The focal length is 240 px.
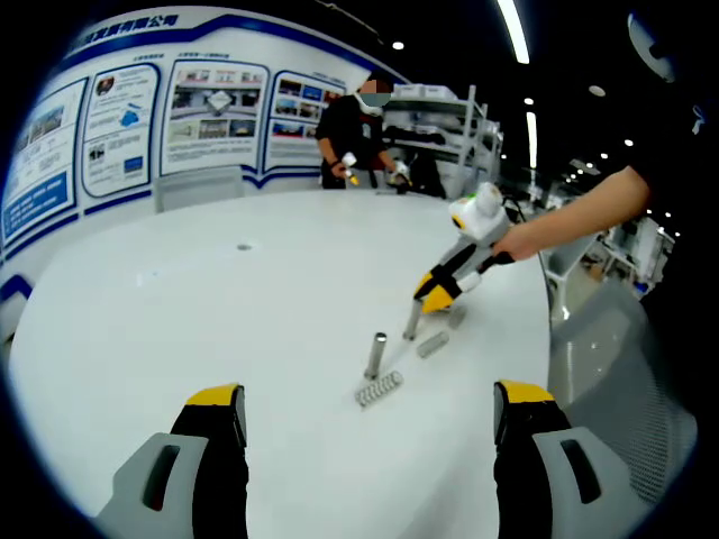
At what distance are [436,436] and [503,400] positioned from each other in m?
0.14

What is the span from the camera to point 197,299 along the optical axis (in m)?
0.29

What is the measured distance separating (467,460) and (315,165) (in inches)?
110.00

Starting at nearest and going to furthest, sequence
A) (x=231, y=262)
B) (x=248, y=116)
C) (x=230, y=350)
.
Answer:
(x=230, y=350), (x=231, y=262), (x=248, y=116)

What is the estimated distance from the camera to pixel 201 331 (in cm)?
24.3

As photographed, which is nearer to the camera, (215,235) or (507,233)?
(507,233)

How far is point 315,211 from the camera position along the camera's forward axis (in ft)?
2.71

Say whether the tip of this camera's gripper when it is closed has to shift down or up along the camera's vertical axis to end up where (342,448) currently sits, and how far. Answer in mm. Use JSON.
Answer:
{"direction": "down", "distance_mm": 88}

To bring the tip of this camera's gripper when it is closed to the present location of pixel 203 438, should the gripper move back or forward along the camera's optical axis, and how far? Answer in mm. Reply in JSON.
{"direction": "back", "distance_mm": 63}

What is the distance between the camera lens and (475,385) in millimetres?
236

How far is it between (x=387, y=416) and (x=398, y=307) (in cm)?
18.8

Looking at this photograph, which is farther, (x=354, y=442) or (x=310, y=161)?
(x=310, y=161)

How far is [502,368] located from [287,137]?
2551 millimetres

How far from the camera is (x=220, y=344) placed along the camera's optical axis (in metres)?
0.24

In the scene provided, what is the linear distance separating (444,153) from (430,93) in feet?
2.45

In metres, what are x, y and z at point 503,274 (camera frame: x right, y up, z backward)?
(0.365, 0.001, -0.554)

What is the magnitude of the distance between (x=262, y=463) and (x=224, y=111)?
2.32m

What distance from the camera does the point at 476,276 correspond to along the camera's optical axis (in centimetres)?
30.5

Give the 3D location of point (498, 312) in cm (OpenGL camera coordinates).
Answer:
(24.2, -6.9, -38.3)

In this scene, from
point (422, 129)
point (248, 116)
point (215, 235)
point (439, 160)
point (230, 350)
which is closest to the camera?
point (230, 350)

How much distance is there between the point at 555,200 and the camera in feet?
11.75

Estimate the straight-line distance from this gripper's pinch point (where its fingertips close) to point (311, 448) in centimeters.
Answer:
10.7

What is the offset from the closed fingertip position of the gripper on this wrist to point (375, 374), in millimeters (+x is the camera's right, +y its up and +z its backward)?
(7, -46, -119)

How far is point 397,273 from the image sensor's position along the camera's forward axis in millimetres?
466

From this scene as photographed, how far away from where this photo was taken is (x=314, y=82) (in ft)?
6.24

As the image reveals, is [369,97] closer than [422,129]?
Yes

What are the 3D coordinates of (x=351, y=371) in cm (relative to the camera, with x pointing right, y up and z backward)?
(-1.5, -10.4, -24.2)
